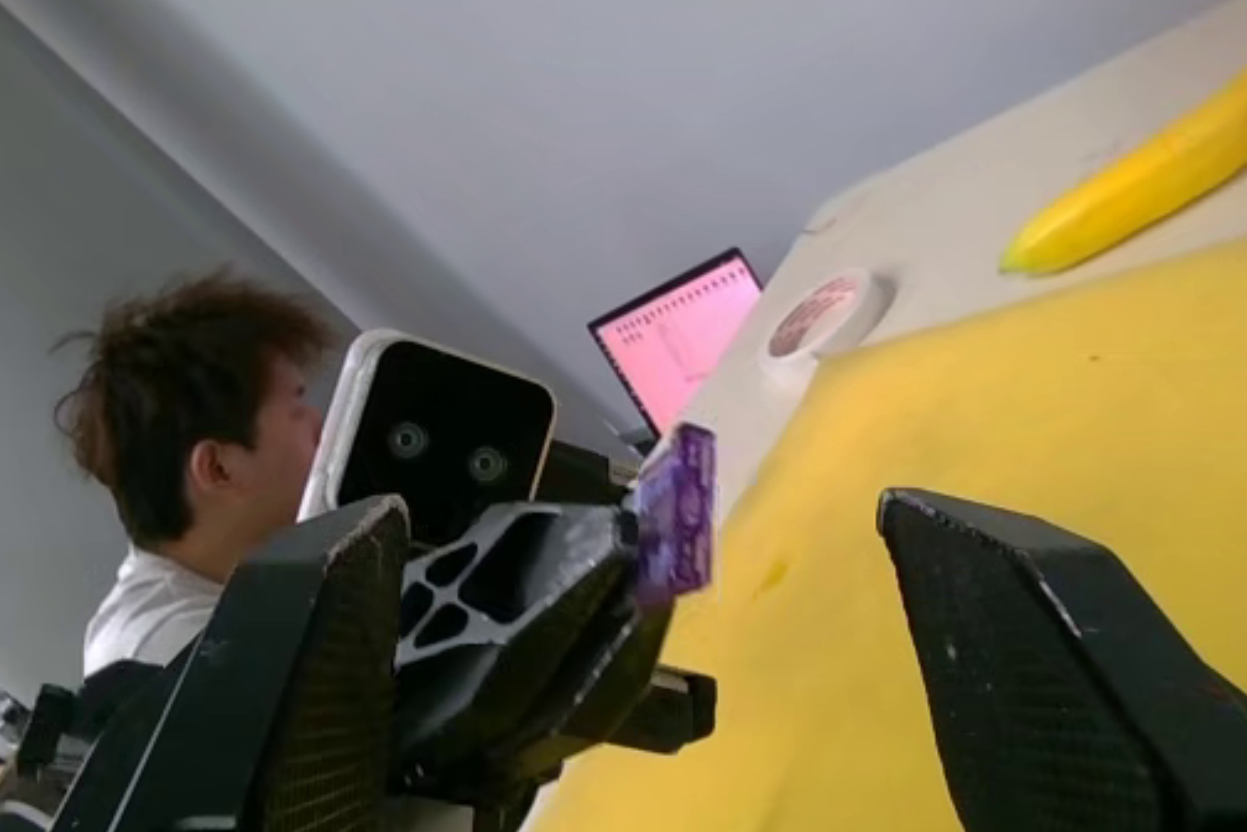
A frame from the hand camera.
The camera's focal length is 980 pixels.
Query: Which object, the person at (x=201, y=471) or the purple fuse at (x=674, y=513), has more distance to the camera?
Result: person
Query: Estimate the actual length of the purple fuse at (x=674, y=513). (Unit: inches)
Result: 0.7
